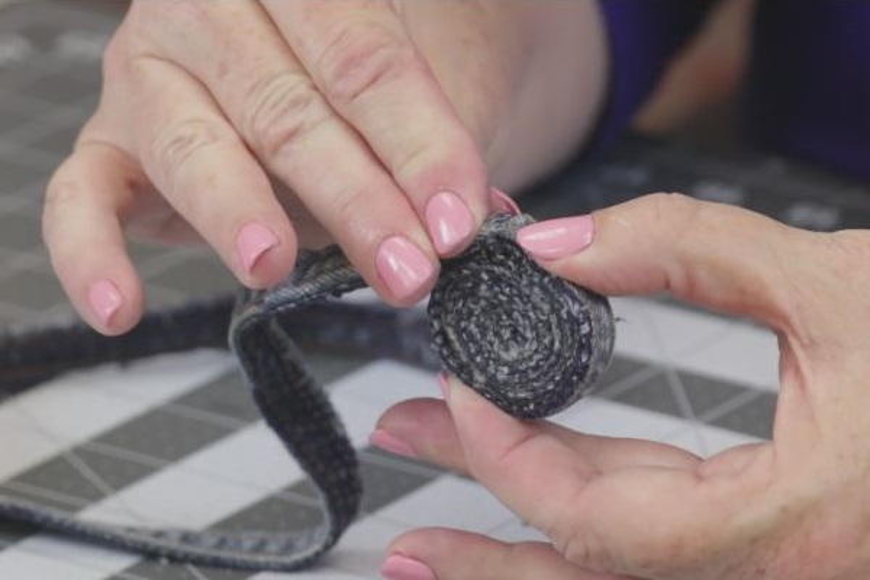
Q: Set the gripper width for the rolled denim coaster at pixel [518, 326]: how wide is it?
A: 3.5 cm.
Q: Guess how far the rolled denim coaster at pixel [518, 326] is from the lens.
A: 49.1 cm.
